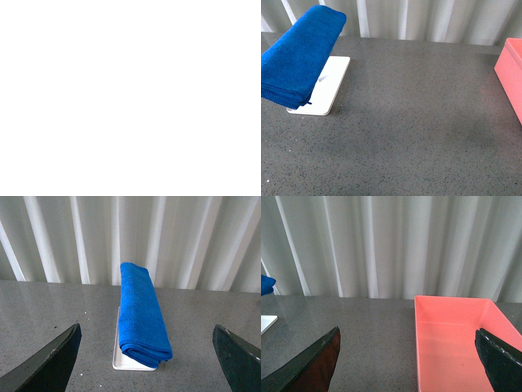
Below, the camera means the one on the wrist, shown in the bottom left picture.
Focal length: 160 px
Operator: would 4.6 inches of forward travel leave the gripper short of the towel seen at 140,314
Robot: yes
